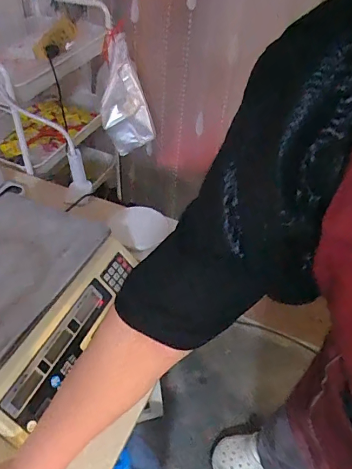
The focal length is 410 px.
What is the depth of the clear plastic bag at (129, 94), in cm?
125.4
